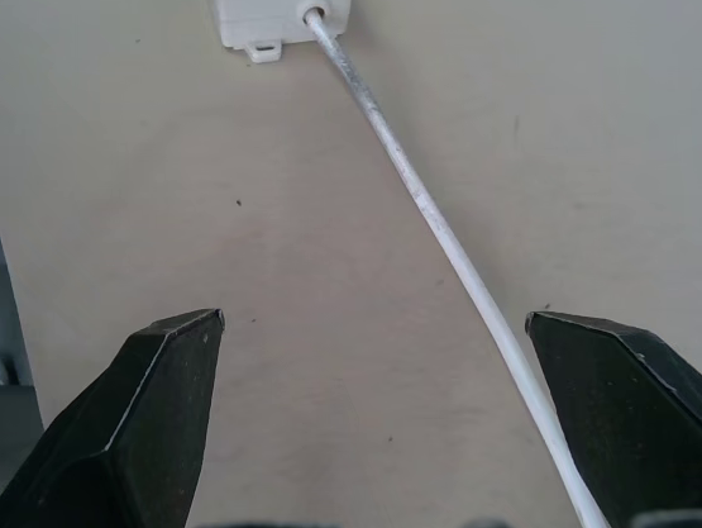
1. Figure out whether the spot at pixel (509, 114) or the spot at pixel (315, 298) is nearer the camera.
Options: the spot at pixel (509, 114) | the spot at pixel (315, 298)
the spot at pixel (315, 298)
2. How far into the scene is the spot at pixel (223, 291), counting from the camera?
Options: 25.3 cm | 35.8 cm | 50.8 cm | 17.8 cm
17.8 cm
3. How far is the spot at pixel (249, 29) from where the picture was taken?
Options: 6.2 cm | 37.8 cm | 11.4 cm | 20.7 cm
20.7 cm
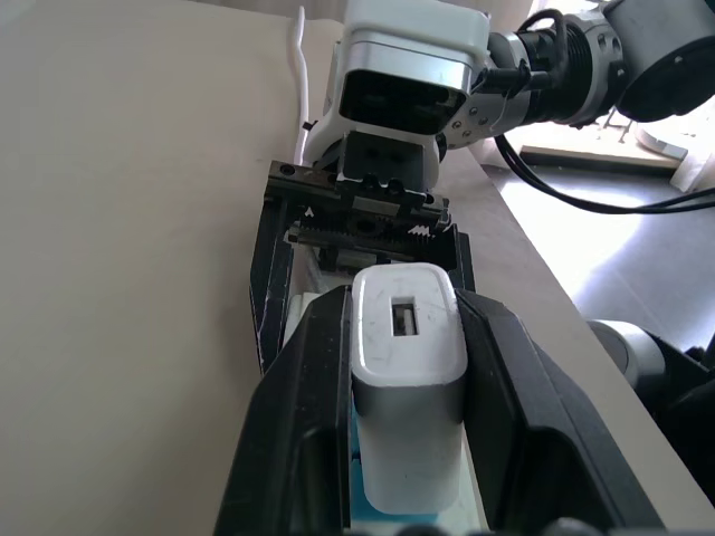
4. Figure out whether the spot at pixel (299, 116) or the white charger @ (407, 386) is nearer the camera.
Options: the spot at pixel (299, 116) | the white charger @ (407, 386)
the white charger @ (407, 386)
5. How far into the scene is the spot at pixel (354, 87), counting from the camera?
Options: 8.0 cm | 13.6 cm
13.6 cm
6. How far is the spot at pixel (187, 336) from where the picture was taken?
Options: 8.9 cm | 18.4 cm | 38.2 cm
18.4 cm
